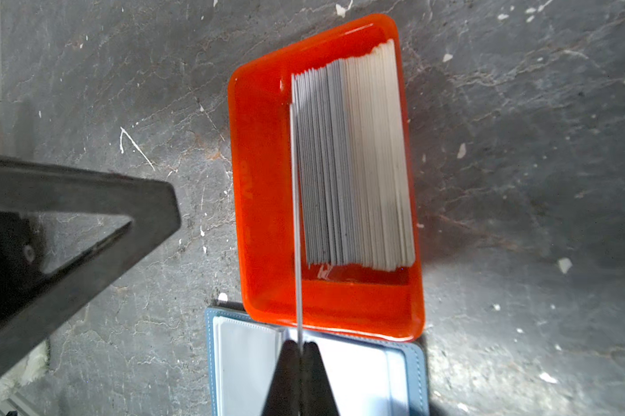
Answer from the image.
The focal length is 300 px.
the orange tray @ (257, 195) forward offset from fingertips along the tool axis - 9 centimeters
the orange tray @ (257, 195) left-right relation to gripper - Left
